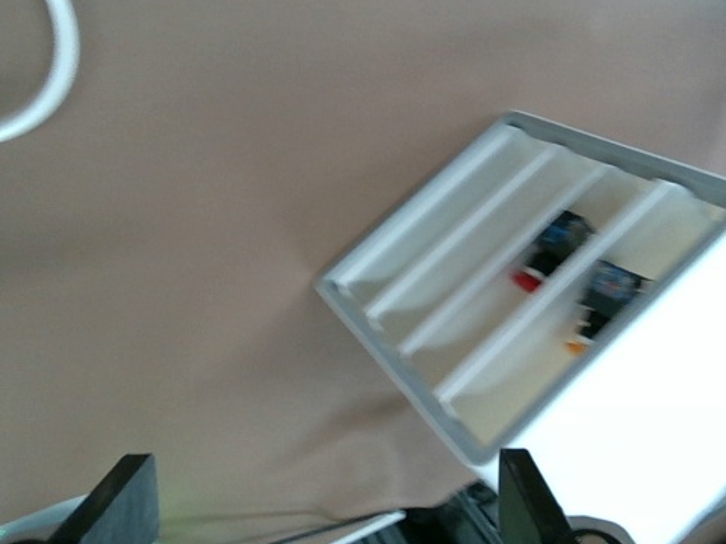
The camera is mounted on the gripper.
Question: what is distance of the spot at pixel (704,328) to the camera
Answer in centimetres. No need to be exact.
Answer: 44 cm.

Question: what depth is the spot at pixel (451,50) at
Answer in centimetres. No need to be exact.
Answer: 57 cm.

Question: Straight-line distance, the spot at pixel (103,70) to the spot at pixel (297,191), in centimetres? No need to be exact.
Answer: 20 cm.

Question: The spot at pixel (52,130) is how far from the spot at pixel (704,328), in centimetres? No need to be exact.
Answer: 52 cm.

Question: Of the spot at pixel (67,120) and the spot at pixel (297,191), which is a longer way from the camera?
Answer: The spot at pixel (297,191).

